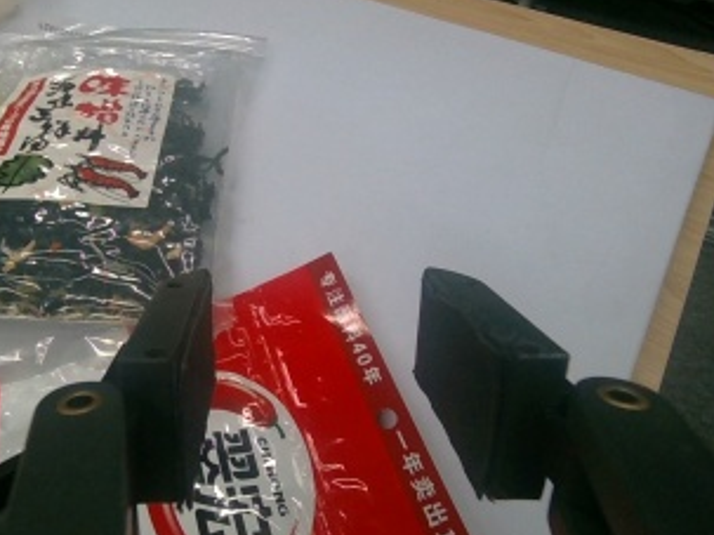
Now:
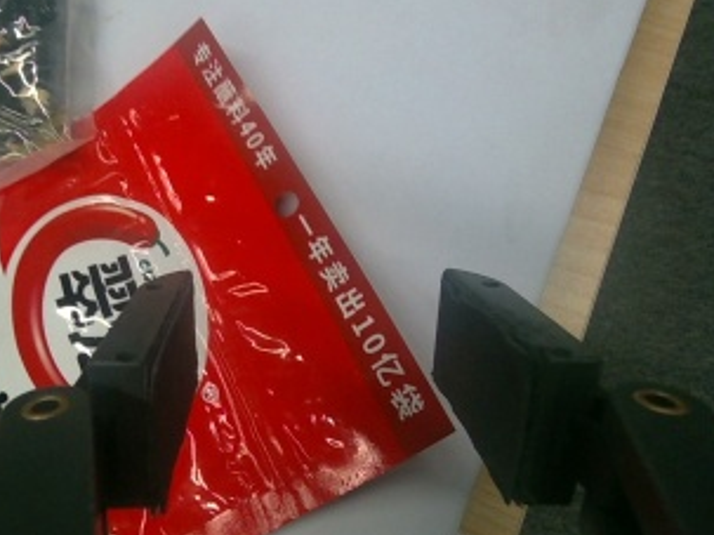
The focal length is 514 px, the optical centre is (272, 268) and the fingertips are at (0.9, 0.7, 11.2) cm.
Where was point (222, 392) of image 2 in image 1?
out of view
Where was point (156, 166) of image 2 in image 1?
[278, 358]
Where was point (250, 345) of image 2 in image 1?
[349, 534]
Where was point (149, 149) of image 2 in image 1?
[273, 343]
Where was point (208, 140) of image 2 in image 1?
[325, 348]
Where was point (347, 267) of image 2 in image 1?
[434, 483]
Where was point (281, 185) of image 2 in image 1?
[383, 401]
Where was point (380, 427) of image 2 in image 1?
out of view
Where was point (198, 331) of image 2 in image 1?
[304, 512]
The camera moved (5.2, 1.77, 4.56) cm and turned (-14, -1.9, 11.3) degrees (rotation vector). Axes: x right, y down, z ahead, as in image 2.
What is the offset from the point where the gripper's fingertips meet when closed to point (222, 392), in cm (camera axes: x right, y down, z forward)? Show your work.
Match in image 1: out of view, so can't triangulate
Depth ≈ 14.6 cm
Right of the camera = (x − centre x) × depth / focal length = (222 − 272) × 14.6 / 514 = -1.4 cm
Down from the camera = (y − centre y) × depth / focal length = (392 − 268) × 14.6 / 514 = 3.5 cm
From the fingertips = (right, down, depth) − fingertips = (-1.4, 3.5, 14.6) − (0.9, 0.7, 11.2) = (-2.3, 2.8, 3.4) cm
Would closing now pinch that exact spot? no
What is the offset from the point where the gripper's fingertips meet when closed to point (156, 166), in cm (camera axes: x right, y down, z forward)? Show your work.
Match in image 1: (278, 358)
Lens distortion: small
With the camera's turn undone = (278, 358) rotated by (14, 1.9, -11.3) degrees = (300, 228)
Shift in x = 300 − 156 = 144 px
Pixels from centre = 300 − 272 = 28 px
Depth = (focal length × move right − pixels from centre × move ahead) / shift = (514 × 5.2 − 28 × 4.56) / 144 = (2672.8 − 127.68) / 144 = 2545.12 / 144 = 17.7 cm
Right of the camera = (x − centre x) × depth / focal length = (156 − 272) × 17.7 / 514 = -4.0 cm
Down from the camera = (y − centre y) × depth / focal length = (166 − 268) × 17.7 / 514 = -3.5 cm
From the fingertips = (right, down, depth) − fingertips = (-4.0, -3.5, 17.7) − (0.9, 0.7, 11.2) = (-4.9, -4.2, 6.5) cm
Would closing now pinch that exact spot? no
